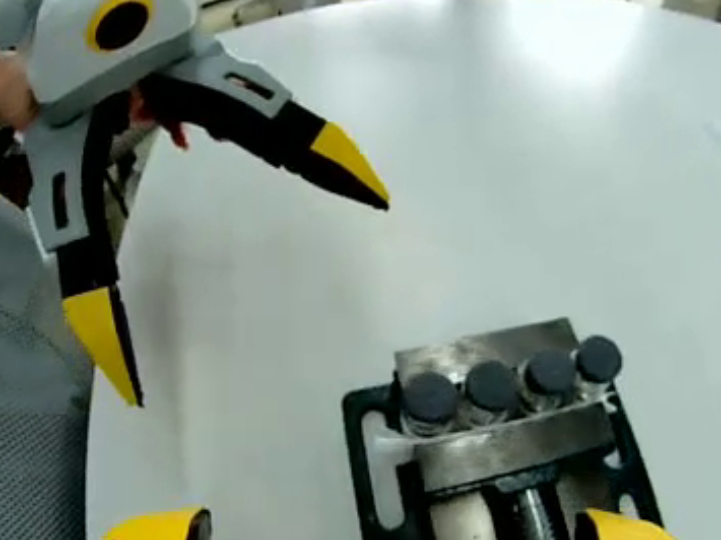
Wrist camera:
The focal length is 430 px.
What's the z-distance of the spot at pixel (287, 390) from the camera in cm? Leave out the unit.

22.0

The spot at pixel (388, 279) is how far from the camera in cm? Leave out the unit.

25.7

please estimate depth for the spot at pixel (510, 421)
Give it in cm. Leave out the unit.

15.0

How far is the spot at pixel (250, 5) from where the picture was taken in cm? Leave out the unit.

303.6

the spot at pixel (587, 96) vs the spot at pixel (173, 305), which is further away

spot at pixel (587, 96)

